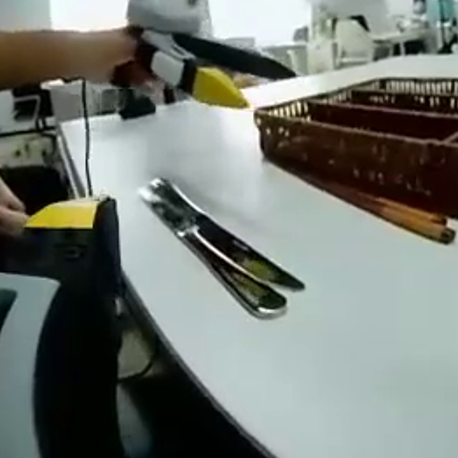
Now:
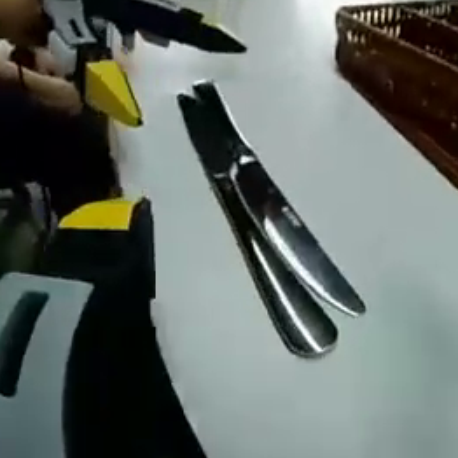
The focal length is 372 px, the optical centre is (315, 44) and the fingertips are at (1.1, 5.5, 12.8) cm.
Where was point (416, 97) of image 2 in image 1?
[325, 159]
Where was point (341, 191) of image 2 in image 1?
[276, 228]
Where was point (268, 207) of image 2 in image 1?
[223, 243]
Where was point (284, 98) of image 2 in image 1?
[224, 187]
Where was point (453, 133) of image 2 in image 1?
[358, 177]
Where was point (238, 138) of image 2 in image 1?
[193, 209]
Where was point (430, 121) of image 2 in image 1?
[341, 174]
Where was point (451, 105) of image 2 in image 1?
[351, 157]
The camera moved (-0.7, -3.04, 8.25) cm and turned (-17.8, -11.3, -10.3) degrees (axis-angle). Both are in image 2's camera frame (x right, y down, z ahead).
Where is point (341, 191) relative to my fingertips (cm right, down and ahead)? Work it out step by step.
Match in image 1: (276, 228)
Lens distortion: too large to triangulate
Depth by eye ≈ 19.2 cm
Right of the camera ≈ 1.4 cm
Down from the camera ≈ 8.1 cm
Offset = (right, down, depth) − fingertips = (1.4, 8.1, 19.2) − (1.1, 5.5, 12.8) = (0.3, 2.6, 6.4) cm
Between the fingers? no
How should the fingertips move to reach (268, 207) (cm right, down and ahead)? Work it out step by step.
Match in image 1: (223, 243)
Lens distortion: too large to triangulate
Depth by eye ≈ 17.4 cm
Right of the camera ≈ -2.4 cm
Down from the camera ≈ 8.2 cm
Offset = (right, down, depth) − fingertips = (-2.4, 8.2, 17.4) − (1.1, 5.5, 12.8) = (-3.5, 2.7, 4.6) cm
Between the fingers? no
